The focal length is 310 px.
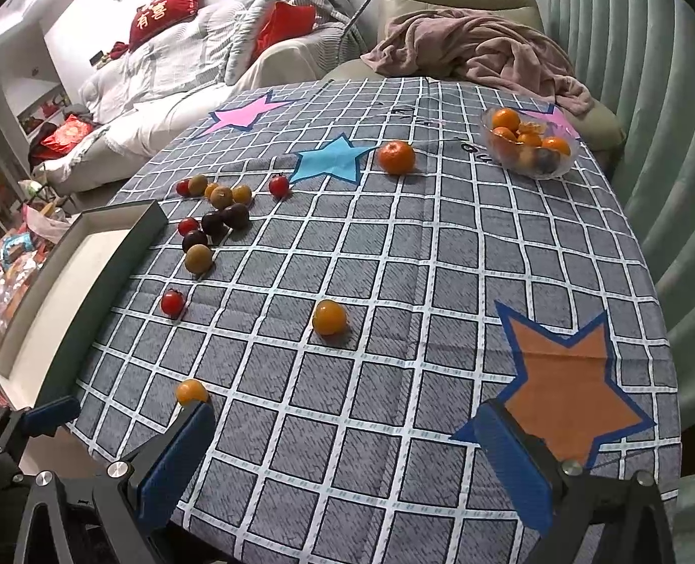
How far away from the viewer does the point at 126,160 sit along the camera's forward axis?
134.2cm

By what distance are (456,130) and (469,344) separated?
32.5 centimetres

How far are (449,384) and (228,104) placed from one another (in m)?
0.744

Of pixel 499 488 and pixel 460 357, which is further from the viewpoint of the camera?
pixel 460 357

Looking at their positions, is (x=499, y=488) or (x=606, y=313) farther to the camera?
(x=606, y=313)

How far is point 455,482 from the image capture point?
13.7 cm

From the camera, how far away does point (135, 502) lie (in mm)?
49

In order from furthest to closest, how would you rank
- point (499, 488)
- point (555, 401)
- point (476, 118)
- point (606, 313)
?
point (476, 118)
point (606, 313)
point (555, 401)
point (499, 488)

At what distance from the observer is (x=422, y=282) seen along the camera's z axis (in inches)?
8.85

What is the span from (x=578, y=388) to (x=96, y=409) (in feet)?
1.242

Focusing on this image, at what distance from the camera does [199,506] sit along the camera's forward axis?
0.454 feet

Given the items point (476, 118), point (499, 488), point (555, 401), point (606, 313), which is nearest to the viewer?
point (499, 488)

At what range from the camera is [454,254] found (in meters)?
0.238

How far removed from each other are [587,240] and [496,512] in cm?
25.4

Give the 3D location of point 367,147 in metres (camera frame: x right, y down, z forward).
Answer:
(0.024, -0.164, 0.350)

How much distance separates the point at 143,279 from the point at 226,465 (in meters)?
0.215

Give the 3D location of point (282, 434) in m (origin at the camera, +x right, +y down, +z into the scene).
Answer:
(-0.040, 0.092, 0.169)

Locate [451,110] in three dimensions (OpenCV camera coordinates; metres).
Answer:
(0.168, -0.285, 0.432)

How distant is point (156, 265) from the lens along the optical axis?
281mm

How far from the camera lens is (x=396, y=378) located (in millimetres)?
182

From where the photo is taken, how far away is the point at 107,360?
0.217 meters

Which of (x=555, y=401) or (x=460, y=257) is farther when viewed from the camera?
(x=460, y=257)

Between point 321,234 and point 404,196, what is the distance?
0.293 feet
